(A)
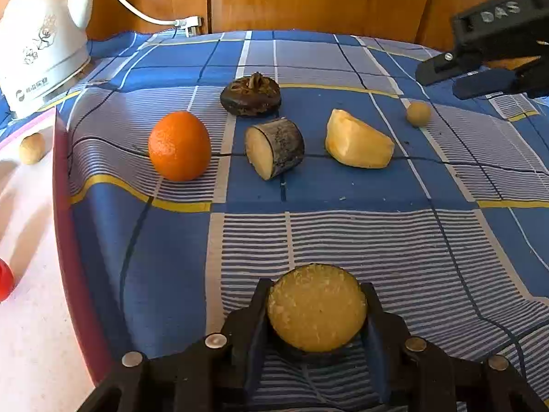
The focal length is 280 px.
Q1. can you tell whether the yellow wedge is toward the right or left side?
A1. right

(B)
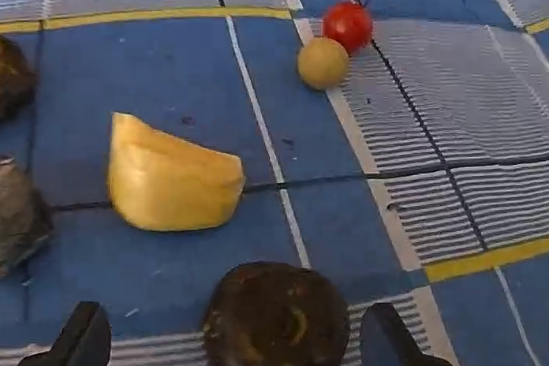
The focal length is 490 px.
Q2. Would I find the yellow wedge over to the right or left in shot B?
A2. left

